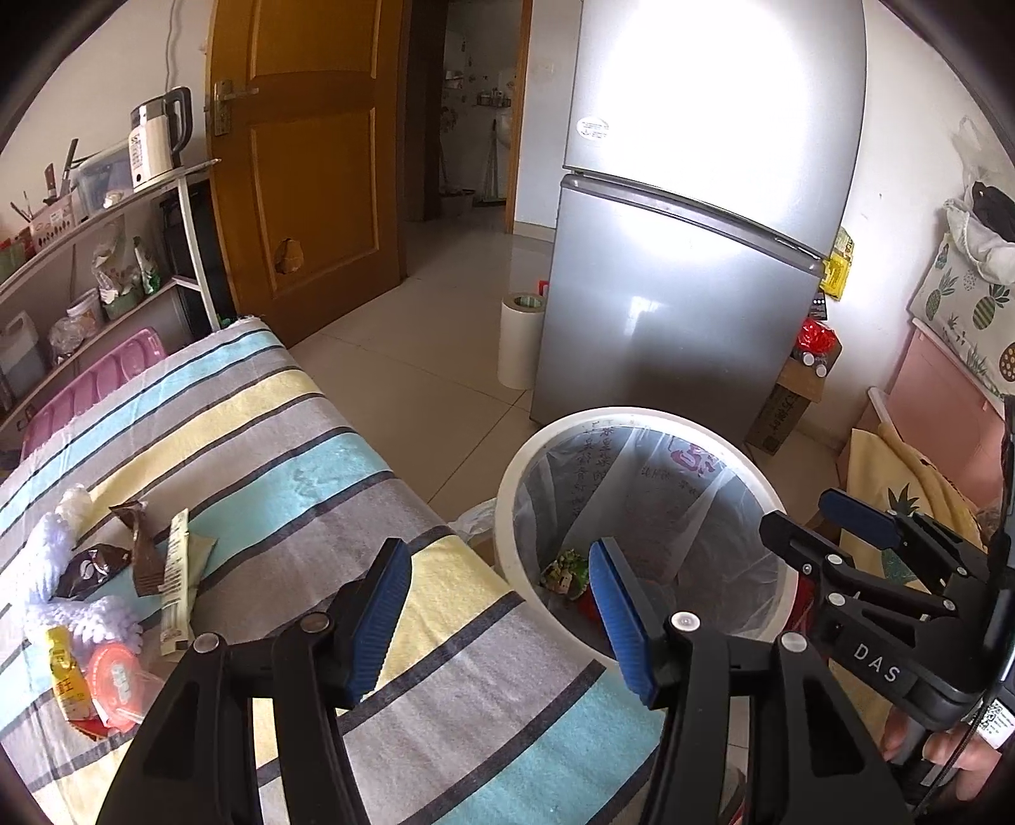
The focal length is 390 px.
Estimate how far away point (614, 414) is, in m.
0.337
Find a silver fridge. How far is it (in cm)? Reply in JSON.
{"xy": [674, 285], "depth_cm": 58.0}
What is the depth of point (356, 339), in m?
1.277
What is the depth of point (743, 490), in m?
0.301
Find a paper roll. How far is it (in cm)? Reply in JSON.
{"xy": [523, 310], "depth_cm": 94.7}
